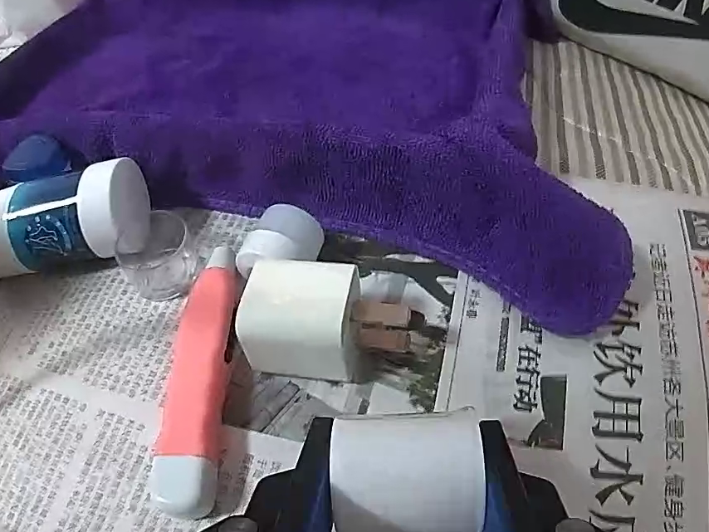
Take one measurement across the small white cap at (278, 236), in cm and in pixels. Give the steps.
Actual size: about 2.5 cm
Endpoints: (241, 245), (321, 227)
Apparent size = sqrt((321 - 241)^2 + (245 - 227)^2) = 82 px
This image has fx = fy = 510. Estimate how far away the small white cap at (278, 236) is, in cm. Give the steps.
Distance from the camera = focal length * actual size / apparent size = 510 * 2.5 / 82 = 15.5 cm
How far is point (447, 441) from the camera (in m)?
0.099
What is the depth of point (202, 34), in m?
0.289
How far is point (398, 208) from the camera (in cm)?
15.9
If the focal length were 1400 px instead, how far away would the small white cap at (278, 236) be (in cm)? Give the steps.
Distance from the camera = focal length * actual size / apparent size = 1400 * 2.5 / 82 = 42.7 cm
